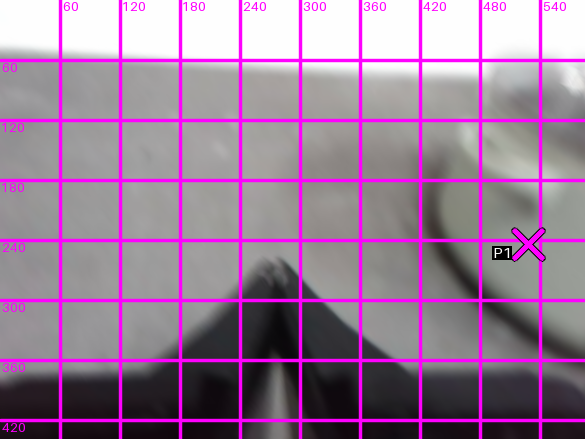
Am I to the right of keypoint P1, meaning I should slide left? No
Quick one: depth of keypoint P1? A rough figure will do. About 0.31 m
